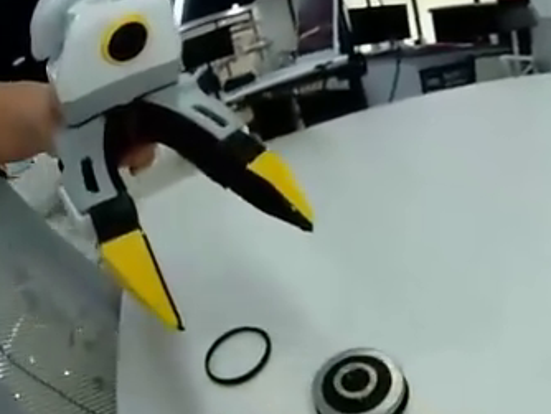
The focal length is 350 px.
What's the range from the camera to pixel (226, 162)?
19.5 centimeters
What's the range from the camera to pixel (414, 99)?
68.6 centimeters
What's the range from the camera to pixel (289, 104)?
324.6 centimeters
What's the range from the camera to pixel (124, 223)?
15.2 centimeters
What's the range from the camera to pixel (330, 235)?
28.7 centimeters
